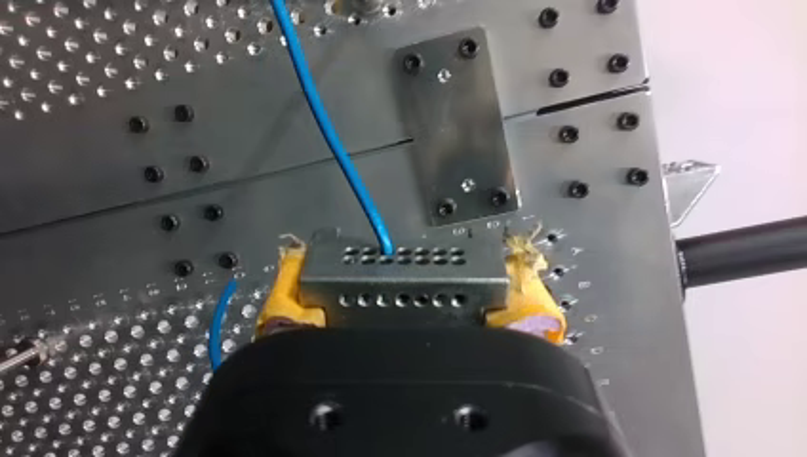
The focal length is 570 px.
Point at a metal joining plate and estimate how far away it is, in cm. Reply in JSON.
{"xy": [453, 122], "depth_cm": 32.6}
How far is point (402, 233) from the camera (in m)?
0.349
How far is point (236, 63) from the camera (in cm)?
34.3
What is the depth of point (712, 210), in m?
0.355
